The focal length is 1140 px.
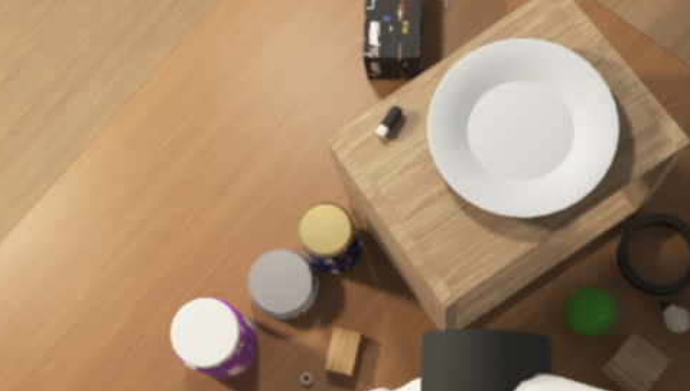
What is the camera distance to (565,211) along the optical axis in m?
1.136

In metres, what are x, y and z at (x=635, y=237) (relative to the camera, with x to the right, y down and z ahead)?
(0.349, 0.050, 1.407)

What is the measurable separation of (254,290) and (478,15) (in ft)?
1.512

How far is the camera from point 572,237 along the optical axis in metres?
1.400

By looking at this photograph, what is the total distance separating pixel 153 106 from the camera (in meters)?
1.504

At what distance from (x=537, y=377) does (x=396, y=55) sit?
646mm

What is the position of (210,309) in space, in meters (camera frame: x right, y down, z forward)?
(-0.156, 0.132, 1.307)

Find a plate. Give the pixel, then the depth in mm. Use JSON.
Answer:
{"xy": [523, 127], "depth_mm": 1155}

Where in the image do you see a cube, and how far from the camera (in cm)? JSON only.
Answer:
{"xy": [635, 365], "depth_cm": 132.2}

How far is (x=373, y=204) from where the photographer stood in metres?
1.154

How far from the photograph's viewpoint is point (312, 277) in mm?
1395

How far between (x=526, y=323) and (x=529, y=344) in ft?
1.849

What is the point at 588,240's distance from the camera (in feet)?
4.585

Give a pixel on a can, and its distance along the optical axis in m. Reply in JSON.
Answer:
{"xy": [329, 237], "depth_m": 1.316}

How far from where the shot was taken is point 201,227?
1459mm

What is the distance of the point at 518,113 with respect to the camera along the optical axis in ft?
3.802
